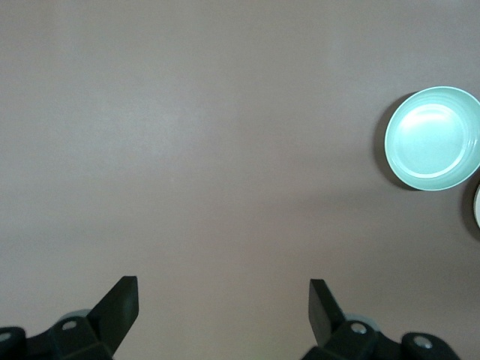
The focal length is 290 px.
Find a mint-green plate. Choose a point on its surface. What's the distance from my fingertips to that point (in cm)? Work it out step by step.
Where the fingertips would meet: at (224, 293), depth ≈ 16.4 cm
Mint-green plate: at (432, 135), depth ≈ 57.0 cm
Ahead = object depth - fingertip depth = 57.0 - 16.4 = 40.6 cm
Right of the fingertips ≈ 38.6 cm
Down from the fingertips ≈ -15.7 cm
Distance = sqrt(ahead^2 + right^2 + down^2) = sqrt(40.6^2 + 38.6^2 + (-15.7)^2) = 58.2 cm
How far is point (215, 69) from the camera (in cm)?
56.7
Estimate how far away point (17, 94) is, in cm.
58.5
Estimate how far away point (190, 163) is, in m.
0.598
